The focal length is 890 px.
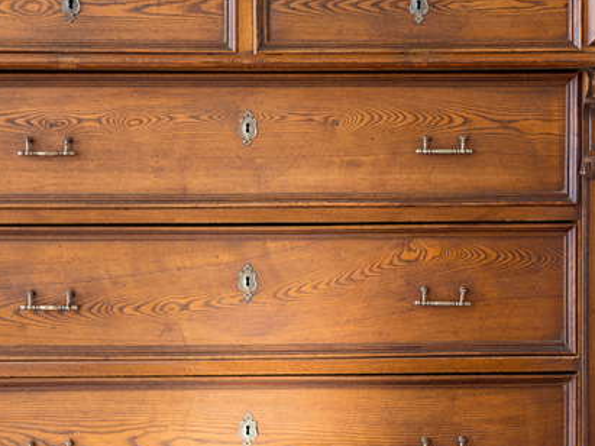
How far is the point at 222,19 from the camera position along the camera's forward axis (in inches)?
68.5

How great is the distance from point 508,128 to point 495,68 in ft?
0.40

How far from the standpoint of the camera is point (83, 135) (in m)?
1.78

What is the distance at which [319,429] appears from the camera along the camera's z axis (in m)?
1.77

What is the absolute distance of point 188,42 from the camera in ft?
5.73

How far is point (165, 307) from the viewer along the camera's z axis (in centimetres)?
178

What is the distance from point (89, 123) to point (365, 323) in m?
0.67

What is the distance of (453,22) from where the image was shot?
171 cm

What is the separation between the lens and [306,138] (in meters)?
1.75

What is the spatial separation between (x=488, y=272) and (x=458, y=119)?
0.31 metres

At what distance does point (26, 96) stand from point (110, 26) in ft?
0.71

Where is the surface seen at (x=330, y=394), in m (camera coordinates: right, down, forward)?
(0.07, 0.34, 1.77)

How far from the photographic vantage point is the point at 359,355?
175 centimetres

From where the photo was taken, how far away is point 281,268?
1768mm

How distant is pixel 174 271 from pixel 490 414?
691 millimetres

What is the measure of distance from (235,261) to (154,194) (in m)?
0.21

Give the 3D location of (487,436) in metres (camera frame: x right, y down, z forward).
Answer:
(0.38, 0.43, 1.75)

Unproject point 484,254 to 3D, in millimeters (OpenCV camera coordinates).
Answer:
(373, 62, 1743)
